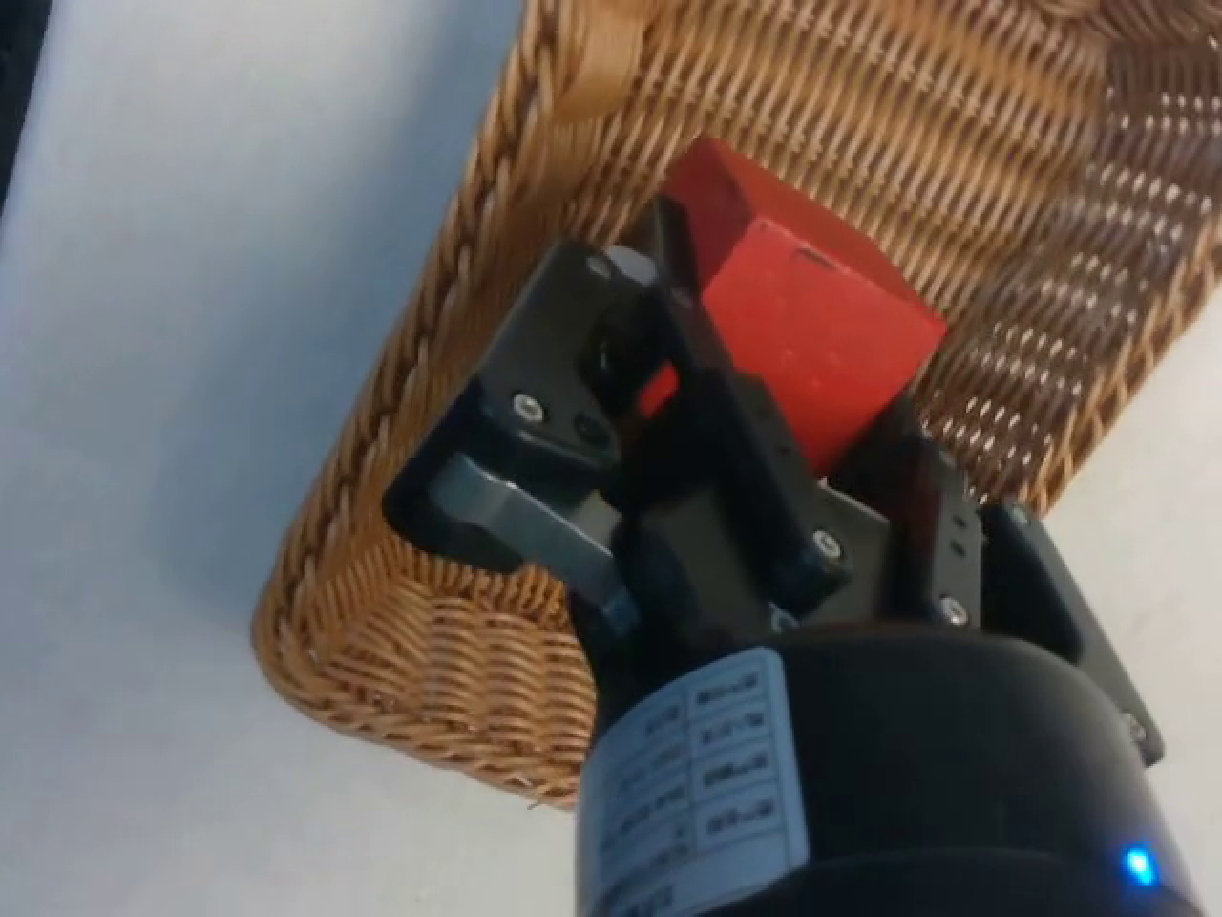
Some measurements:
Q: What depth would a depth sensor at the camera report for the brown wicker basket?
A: 34.1 cm from the camera.
